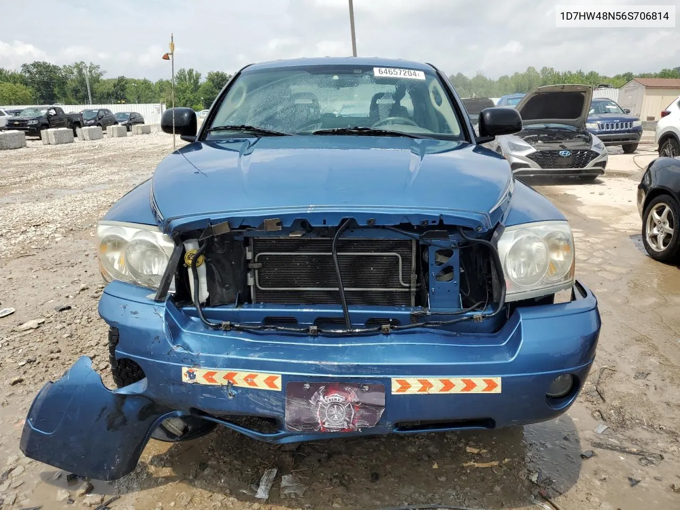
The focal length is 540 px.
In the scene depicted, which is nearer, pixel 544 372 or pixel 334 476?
pixel 544 372

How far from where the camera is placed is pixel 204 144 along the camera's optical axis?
2.93 m

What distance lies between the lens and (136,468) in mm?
2271

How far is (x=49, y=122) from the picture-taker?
24.3m

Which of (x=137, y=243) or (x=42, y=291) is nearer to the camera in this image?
(x=137, y=243)

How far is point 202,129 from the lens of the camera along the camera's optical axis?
130 inches

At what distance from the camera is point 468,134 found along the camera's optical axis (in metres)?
3.14

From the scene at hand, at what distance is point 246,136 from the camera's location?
120 inches

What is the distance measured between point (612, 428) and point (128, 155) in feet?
54.4

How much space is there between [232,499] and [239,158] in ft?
4.63

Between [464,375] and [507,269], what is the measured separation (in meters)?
0.46

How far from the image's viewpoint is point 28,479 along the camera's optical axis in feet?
7.23

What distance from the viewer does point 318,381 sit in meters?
1.77

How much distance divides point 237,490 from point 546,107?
417 inches

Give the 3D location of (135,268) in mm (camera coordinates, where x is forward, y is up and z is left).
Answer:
(2049, -51, 772)

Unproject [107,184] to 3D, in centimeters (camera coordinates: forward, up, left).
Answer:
(1054, 137, 451)

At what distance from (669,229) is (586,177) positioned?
5.90m

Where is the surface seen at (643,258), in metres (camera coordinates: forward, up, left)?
(5.35, -0.03, -2.99)

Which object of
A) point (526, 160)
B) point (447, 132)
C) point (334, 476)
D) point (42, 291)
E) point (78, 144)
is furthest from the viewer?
point (78, 144)

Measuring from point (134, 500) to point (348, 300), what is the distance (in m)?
1.13

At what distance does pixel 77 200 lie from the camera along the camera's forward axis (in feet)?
28.2

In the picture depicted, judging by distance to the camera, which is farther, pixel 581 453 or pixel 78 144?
pixel 78 144

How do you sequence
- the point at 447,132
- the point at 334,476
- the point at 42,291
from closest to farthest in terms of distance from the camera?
1. the point at 334,476
2. the point at 447,132
3. the point at 42,291
